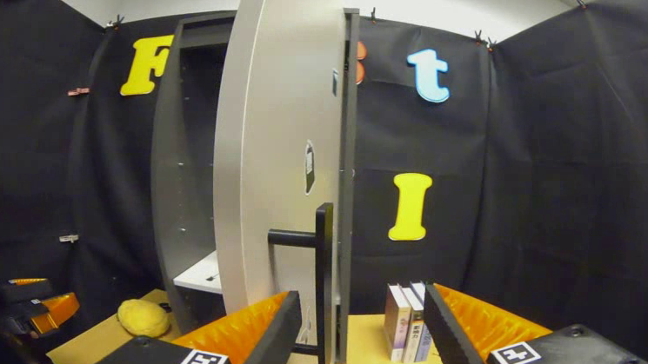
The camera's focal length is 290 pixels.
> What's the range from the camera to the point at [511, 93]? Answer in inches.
I'd estimate 39.2in.
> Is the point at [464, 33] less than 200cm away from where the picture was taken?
Yep
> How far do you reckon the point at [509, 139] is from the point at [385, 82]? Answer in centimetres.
Close to 62.6cm.
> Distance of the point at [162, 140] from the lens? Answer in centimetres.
62.6cm.
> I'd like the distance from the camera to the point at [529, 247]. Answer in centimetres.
The depth is 88.2cm.
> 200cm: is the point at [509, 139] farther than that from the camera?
Nope
